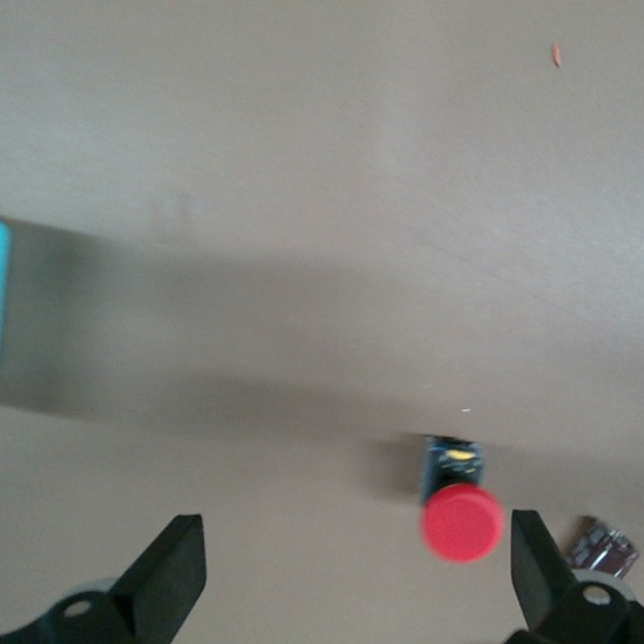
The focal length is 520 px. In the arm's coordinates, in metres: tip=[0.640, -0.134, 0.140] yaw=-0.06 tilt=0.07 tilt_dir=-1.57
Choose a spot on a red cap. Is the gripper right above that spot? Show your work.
Red cap: pixel (462, 517)
Going straight down, the gripper lands at: (375, 393)
Offset right in the image ≈ 0.041 m
Offset up in the image ≈ -0.038 m
Image right, in the arm's axes = (cos(yaw), sin(yaw)) = (cos(-0.06), sin(-0.06)) = (0.998, -0.060)
Image up, in the arm's axes = (-sin(yaw), cos(yaw)) = (0.060, 0.998)
Move = offset right × image right + offset up × image up = 0.041 × (0.998, -0.060) + (-0.038) × (0.060, 0.998) = (0.039, -0.040) m
New position = tip + move = (0.640, -0.134) + (0.039, -0.040) = (0.679, -0.174) m
Distance to move = √(0.039² + (-0.040)²) = 0.056 m
Lined up (within 0.02 m)? 0.056 ≥ 0.02, so no
